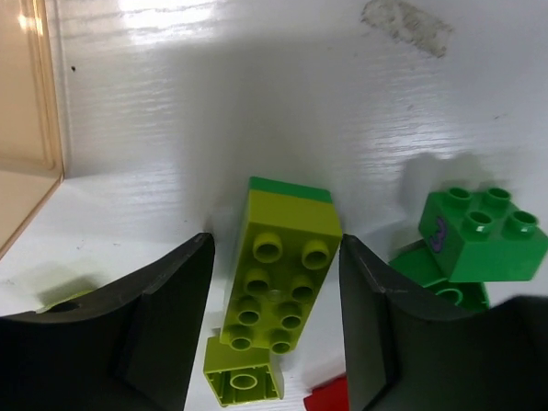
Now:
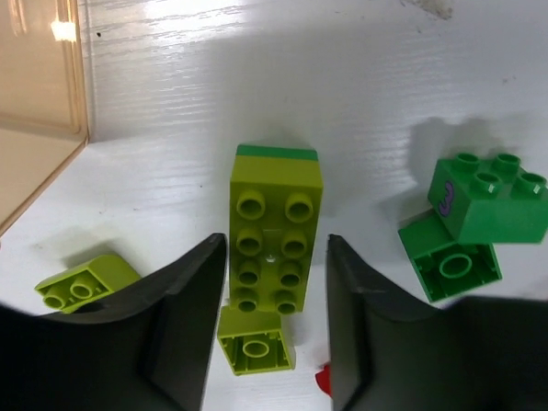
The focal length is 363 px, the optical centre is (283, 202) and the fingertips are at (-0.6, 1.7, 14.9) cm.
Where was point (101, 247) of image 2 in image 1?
[79, 282]
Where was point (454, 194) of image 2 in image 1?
[446, 231]
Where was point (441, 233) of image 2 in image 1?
[433, 268]
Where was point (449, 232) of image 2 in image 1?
[441, 269]
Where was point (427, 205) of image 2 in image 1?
[417, 237]
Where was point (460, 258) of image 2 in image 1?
[451, 291]
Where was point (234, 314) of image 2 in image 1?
[224, 350]
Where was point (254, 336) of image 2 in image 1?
[242, 370]
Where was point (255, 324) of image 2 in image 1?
[244, 359]
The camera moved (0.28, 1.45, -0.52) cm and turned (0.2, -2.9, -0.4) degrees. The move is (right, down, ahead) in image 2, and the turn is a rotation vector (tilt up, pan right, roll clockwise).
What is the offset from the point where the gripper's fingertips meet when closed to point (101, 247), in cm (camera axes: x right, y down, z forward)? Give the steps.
Same point in image 1: (79, 282)
Lens distortion: small
Corrected for the turn = (79, 282) rotated by (-0.2, 2.9, 0.4) degrees = (102, 280)
Disparity in y = 280 - 247 = 33 px
Pixels from centre = 280 - 202 = 78 px
Depth = (focal length × move down - pixels from centre × move ahead) / disparity = (363 × 1.45 - 78 × (-0.52)) / 33 = (526.35 - (-40.56)) / 33 = 566.91 / 33 = 17.2 cm
Right of the camera = (x - centre x) × depth / focal length = (101 - 283) × 17.2 / 363 = -8.6 cm
Down from the camera = (y - centre y) × depth / focal length = (247 - 202) × 17.2 / 363 = 2.1 cm
Offset = (right, down, depth) - fingertips = (-8.6, 2.1, 17.2) - (-0.6, 1.7, 14.9) = (-8.0, 0.4, 2.3) cm
Between the fingers? no
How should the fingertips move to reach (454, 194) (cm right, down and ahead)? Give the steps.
Same point in image 1: (446, 231)
Lens distortion: small
Corrected for the turn = (446, 231) rotated by (-0.2, 2.9, 0.4) degrees = (468, 234)
Disparity in y = 234 - 194 = 40 px
Pixels from centre = 234 - 202 = 32 px
Depth = (focal length × move down - pixels from centre × move ahead) / disparity = (363 × 1.45 - 32 × (-0.52)) / 40 = (526.35 - (-16.64)) / 40 = 542.99 / 40 = 13.6 cm
Right of the camera = (x - centre x) × depth / focal length = (454 - 283) × 13.6 / 363 = 6.4 cm
Down from the camera = (y - centre y) × depth / focal length = (194 - 202) × 13.6 / 363 = -0.3 cm
Offset = (right, down, depth) - fingertips = (6.4, -0.3, 13.6) - (-0.6, 1.7, 14.9) = (7.0, -2.0, -1.3) cm
Between the fingers? no
